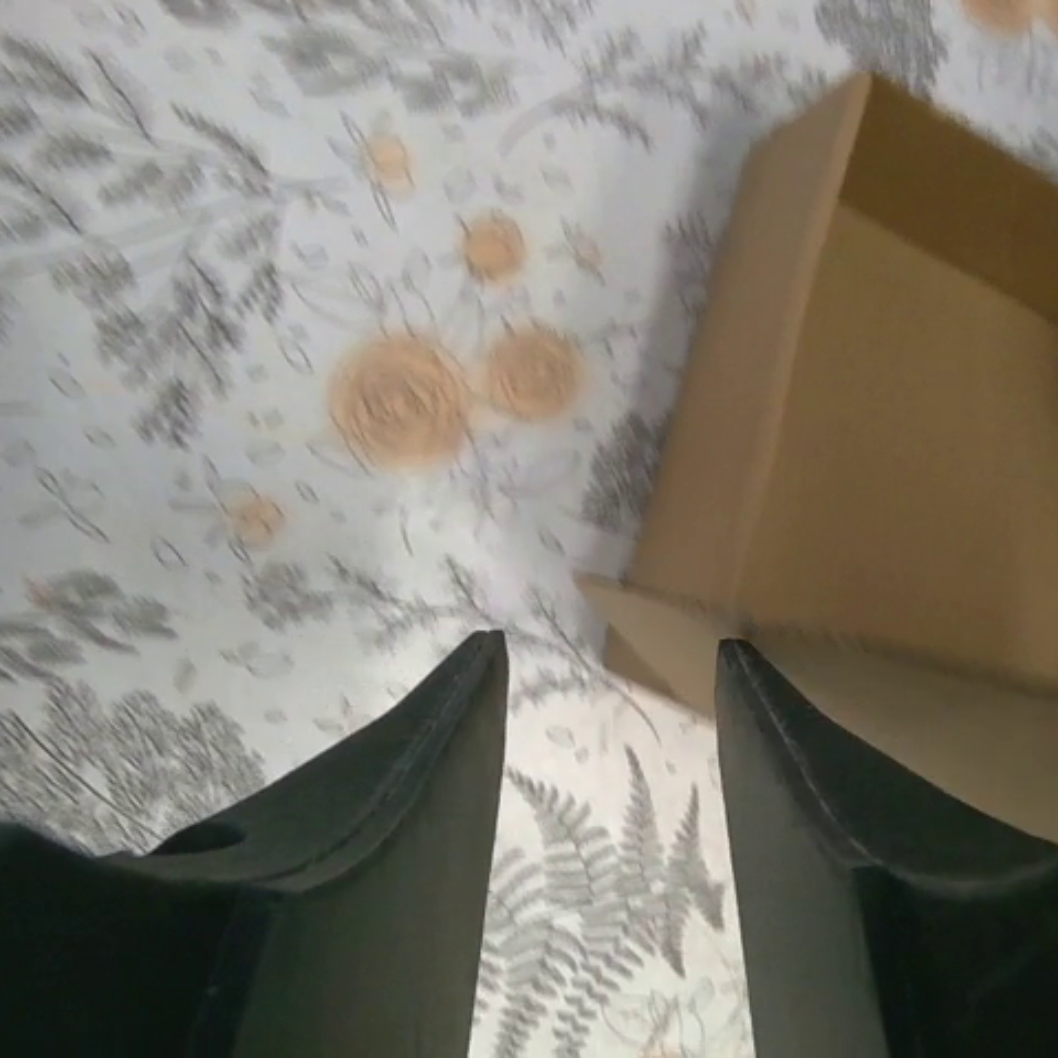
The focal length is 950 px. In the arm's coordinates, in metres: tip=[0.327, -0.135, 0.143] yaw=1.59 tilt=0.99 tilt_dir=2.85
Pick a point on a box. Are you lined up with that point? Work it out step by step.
Box: at (999, 441)
Spot straight below the gripper: (424, 627)
Offset right in the image ≈ 0.220 m
Offset up in the image ≈ 0.067 m
Image right, in the arm's axes = (cos(yaw), sin(yaw)) = (cos(1.59), sin(1.59)) = (-0.019, 1.000)
Image up, in the arm's axes = (-sin(yaw), cos(yaw)) = (-1.000, -0.019)
Move = offset right × image right + offset up × image up = 0.220 × (-0.019, 1.000) + 0.067 × (-1.000, -0.019) = (-0.071, 0.219) m
Goal = tip + move = (0.327, -0.135) + (-0.071, 0.219) = (0.256, 0.084) m
Length of the move = √((-0.071)² + 0.219²) = 0.230 m
Lined up (within 0.02 m)? 0.230 ≥ 0.02, so no
